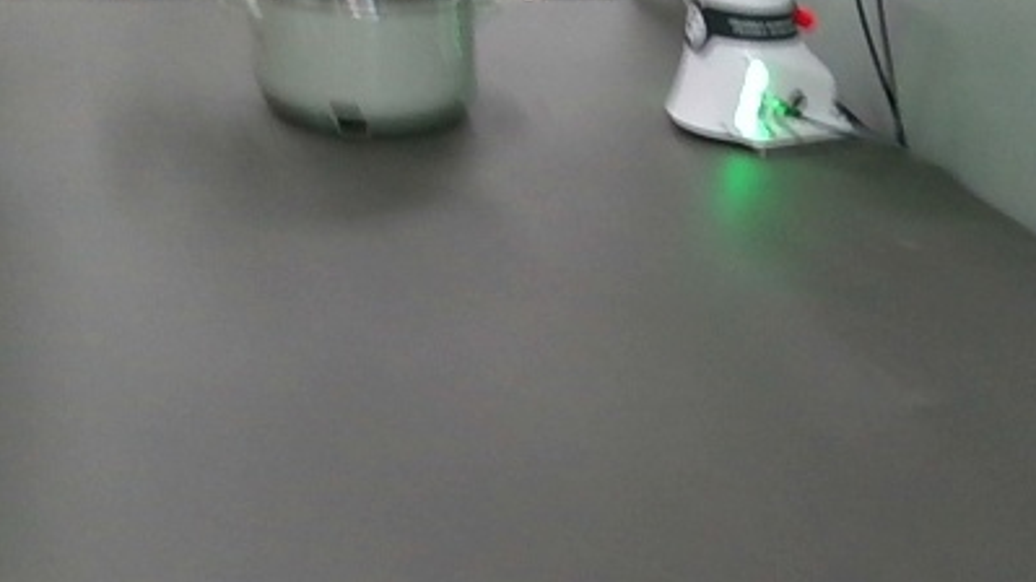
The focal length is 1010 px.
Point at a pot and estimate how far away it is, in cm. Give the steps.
Location: (364, 27)
Edge pixels: (255, 23), (471, 23)
Span in pixels = 471 - 255 = 216 px
True span: about 22.4 cm
Distance = focal length * true span / span in pixels = 1010 * 22.4 / 216 = 104.7 cm
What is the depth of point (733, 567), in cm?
58.4
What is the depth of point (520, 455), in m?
0.652
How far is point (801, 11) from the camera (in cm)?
113.4
